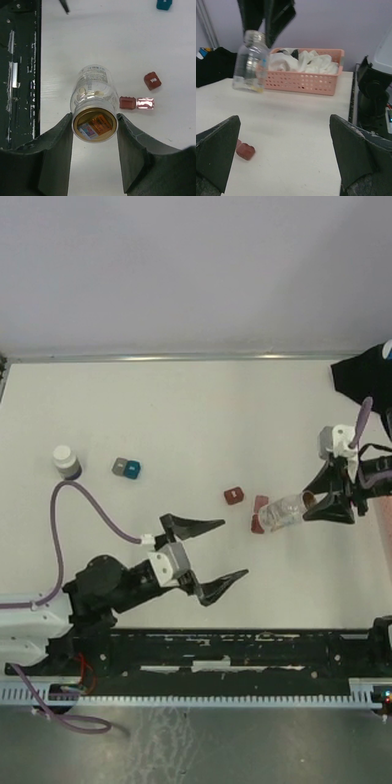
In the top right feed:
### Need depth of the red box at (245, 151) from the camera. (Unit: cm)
Roughly 36cm

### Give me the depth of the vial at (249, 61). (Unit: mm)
Roughly 234mm

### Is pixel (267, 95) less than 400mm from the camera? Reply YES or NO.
NO

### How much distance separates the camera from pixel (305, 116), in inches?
Roughly 18in

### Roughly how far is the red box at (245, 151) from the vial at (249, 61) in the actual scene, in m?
Roughly 0.22m

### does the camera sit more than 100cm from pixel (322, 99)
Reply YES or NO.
NO

